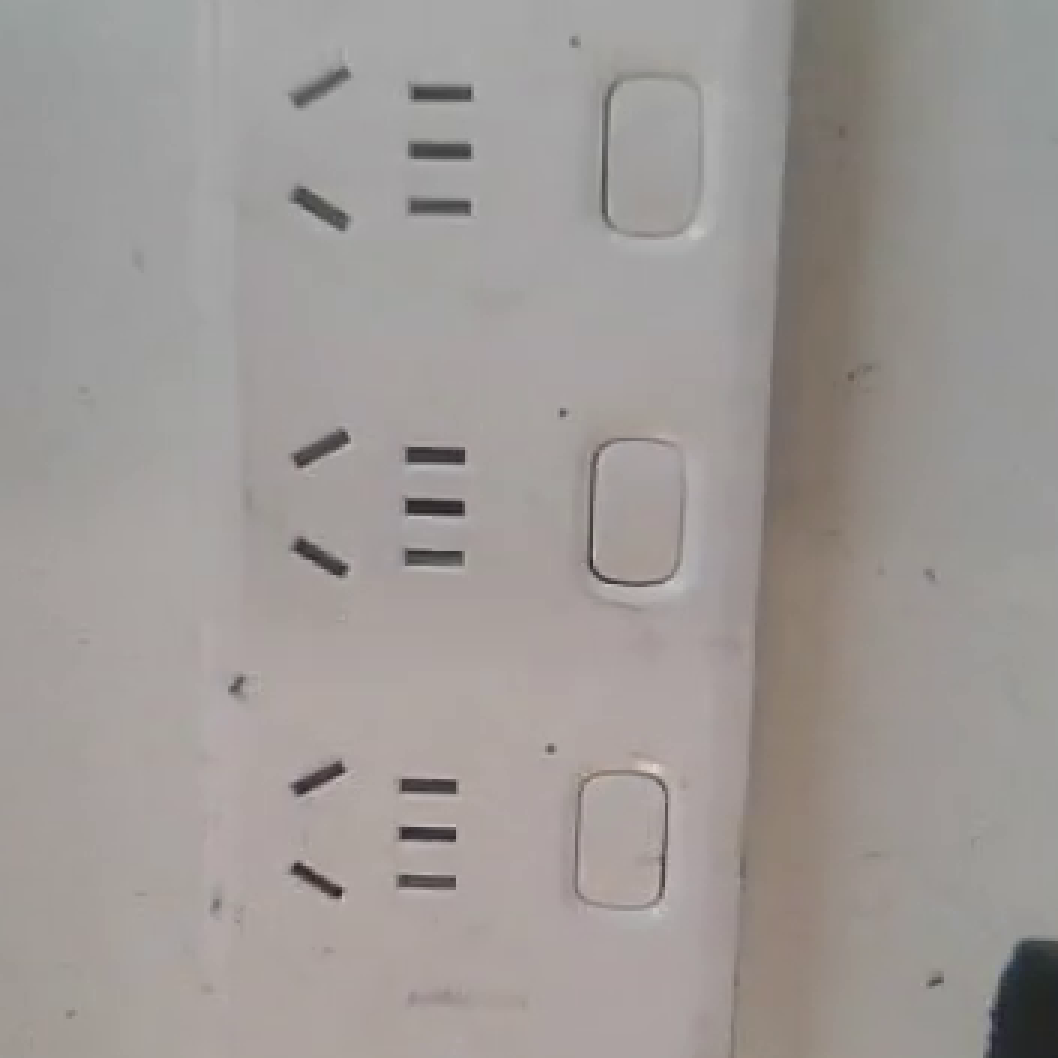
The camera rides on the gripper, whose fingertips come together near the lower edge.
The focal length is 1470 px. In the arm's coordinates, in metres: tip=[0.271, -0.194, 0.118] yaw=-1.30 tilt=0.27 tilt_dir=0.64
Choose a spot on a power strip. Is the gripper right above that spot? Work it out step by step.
Power strip: at (493, 993)
Going straight down, the gripper lands at: (490, 852)
Gap right in the image ≈ 0.000 m
Gap up in the image ≈ -0.018 m
Image right, in the arm's axes = (cos(yaw), sin(yaw)) = (cos(-1.30), sin(-1.30)) = (0.267, -0.964)
Image up, in the arm's axes = (-sin(yaw), cos(yaw)) = (0.964, 0.267)
Move = gap right · image right + gap up · image up = 0.000 · (0.267, -0.964) + (-0.018) · (0.964, 0.267) = (-0.017, -0.005) m
Target = tip + move = (0.271, -0.194) + (-0.017, -0.005) = (0.254, -0.199) m
Length of the move = √((-0.017)² + (-0.005)²) = 0.018 m
Lined up (within 0.02 m)? 0.018 < 0.02, so yes
